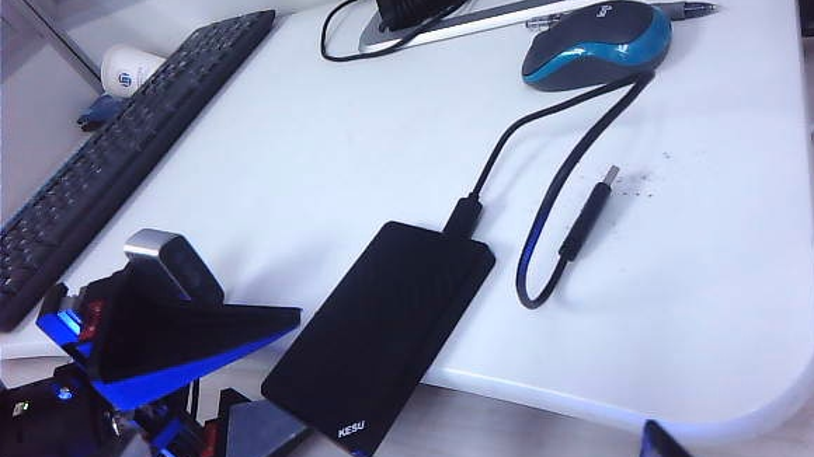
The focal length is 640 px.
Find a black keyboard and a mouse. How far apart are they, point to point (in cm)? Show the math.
Black keyboard: pixel (119, 159), depth: about 61.2 cm
Mouse: pixel (597, 45), depth: about 38.2 cm
Difference across the image: about 40.9 cm
Depth difference = 61.2 - 38.2 = 23.0 cm
Total distance = sqrt(difference across the image^2 + depth difference^2) = sqrt(40.9^2 + 23.0^2) = 46.9 cm
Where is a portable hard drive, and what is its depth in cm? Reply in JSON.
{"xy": [381, 339], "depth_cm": 31.7}
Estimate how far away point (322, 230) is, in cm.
42.4
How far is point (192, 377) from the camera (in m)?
0.291
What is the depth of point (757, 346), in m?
0.247
